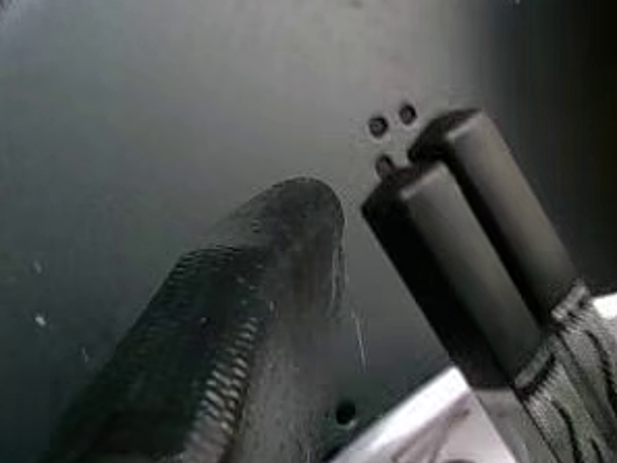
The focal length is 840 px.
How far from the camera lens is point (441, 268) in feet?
0.26

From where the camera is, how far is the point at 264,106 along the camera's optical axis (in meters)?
0.15

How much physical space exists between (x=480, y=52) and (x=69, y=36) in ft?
0.28

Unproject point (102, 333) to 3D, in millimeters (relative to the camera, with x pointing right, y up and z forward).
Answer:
(-29, -14, 131)

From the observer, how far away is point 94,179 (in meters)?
0.14

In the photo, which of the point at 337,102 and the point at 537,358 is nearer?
the point at 537,358

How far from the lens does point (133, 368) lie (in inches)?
2.71

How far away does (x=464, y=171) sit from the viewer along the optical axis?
0.269 feet

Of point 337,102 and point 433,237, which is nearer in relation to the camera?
point 433,237

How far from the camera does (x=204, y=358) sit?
69mm

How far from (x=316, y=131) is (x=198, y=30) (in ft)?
0.09

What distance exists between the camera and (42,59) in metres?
0.14

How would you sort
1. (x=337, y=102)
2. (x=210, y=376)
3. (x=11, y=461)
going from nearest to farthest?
(x=210, y=376)
(x=11, y=461)
(x=337, y=102)

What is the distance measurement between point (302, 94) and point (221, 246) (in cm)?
7.7

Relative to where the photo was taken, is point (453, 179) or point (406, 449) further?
point (406, 449)

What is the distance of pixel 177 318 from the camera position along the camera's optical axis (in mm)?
73

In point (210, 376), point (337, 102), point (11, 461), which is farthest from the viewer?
point (337, 102)

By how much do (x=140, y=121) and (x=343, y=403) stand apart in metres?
0.06

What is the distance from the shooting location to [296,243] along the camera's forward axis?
8.9 cm

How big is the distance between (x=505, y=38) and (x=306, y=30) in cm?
5.0

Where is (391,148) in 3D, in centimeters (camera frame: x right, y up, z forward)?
(1.6, 1.6, 16.4)

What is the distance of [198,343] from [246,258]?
15mm

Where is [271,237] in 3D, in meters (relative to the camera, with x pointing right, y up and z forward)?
(-0.004, -0.001, 0.088)
